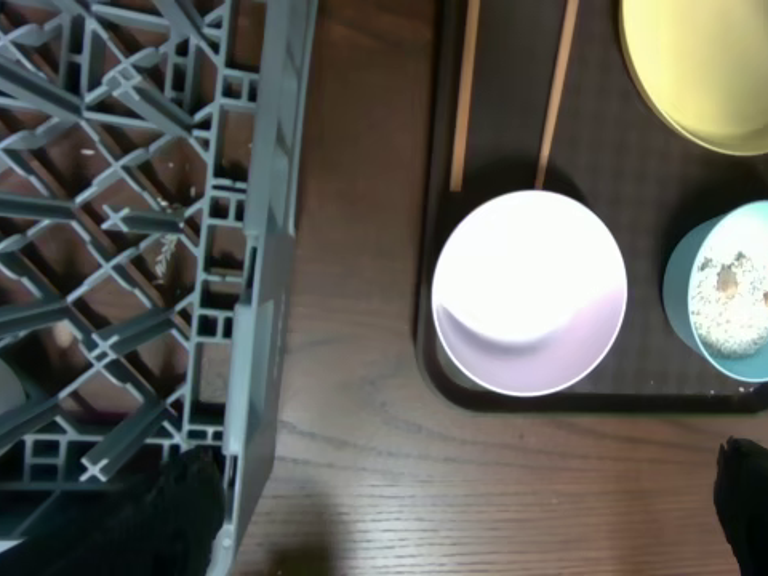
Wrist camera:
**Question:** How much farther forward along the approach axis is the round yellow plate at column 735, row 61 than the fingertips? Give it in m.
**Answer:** 0.333 meters

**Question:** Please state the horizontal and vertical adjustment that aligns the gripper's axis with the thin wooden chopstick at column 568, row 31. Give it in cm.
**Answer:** Right 7.1 centimeters / up 7.5 centimeters

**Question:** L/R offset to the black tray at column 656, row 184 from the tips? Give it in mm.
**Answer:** Right 138 millimeters

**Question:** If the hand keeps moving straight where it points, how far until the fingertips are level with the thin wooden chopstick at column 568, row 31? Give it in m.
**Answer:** 0.308 meters

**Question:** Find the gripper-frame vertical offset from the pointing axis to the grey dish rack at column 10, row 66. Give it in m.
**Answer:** Up 0.061 meters

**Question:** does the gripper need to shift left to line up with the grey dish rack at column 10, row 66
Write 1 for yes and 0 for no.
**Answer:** 1

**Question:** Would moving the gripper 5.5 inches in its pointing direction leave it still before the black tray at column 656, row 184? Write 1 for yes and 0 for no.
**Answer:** 1

